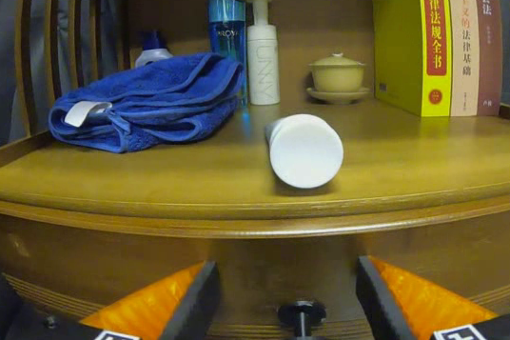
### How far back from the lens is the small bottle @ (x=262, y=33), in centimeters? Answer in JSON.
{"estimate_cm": 41.5}

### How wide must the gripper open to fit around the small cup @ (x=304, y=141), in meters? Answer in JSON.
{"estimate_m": 0.037}

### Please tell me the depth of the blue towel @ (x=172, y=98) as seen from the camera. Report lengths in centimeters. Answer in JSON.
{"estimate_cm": 24.8}

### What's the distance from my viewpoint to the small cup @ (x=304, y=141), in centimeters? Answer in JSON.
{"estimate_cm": 15.2}

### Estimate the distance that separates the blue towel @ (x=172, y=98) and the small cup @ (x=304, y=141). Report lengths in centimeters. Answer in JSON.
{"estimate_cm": 14.9}

